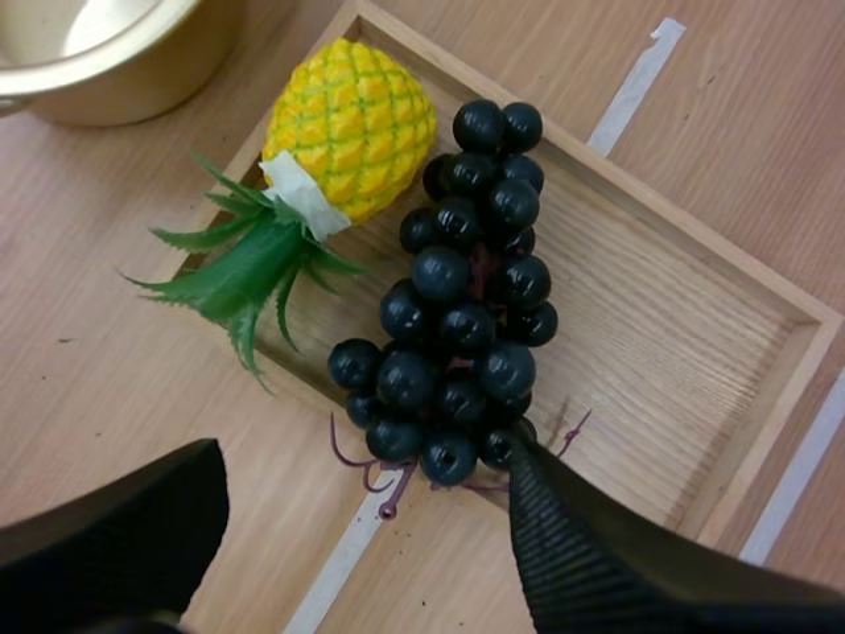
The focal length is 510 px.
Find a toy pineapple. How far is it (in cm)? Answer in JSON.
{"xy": [350, 126], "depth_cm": 17.4}
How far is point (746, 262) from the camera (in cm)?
22.1
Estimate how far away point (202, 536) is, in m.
0.105
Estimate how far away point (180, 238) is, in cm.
18.3
